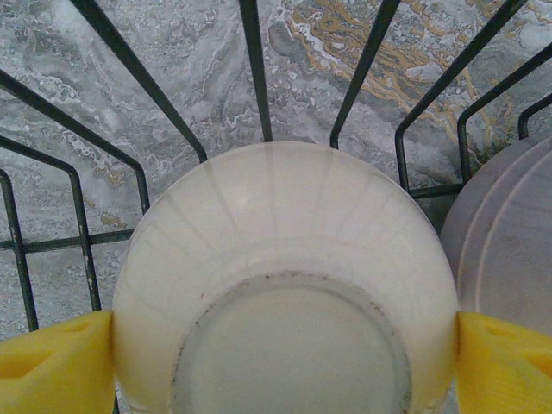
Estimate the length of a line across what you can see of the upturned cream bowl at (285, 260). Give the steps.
Actual size ≈ 7.9 cm
Edge pixels: (117, 277), (452, 277)
Size in pixels = 452 − 117 = 335 px
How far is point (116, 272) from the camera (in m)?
0.15
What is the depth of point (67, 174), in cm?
15.1
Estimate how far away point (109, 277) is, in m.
0.16
